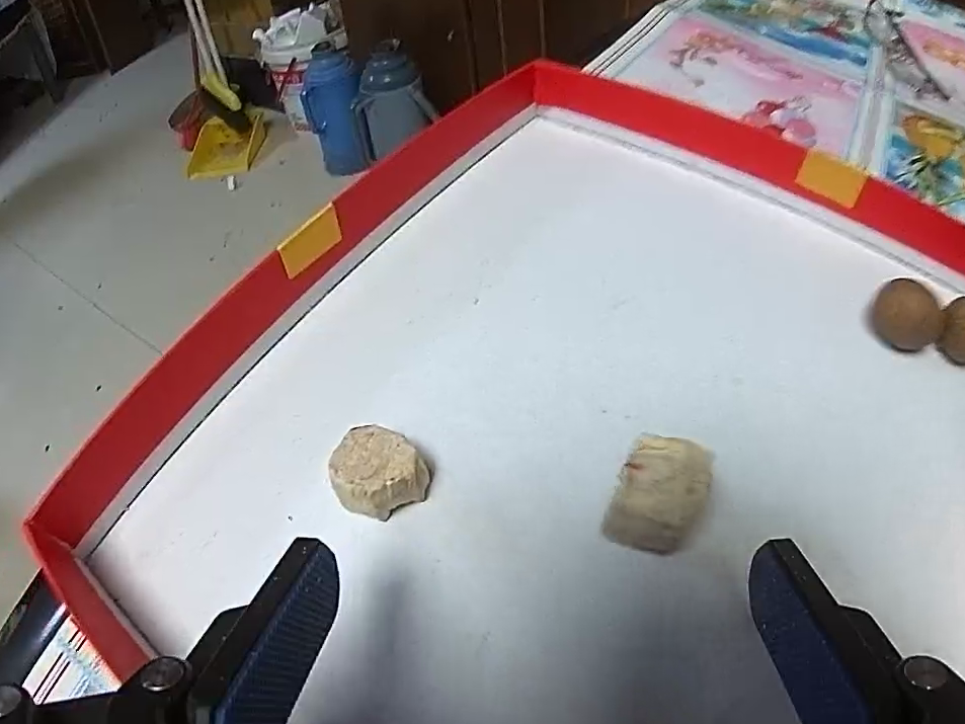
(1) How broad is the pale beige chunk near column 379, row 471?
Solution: Around 2.2 cm across.
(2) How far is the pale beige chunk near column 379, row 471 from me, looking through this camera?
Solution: Somewhere near 14.1 cm.
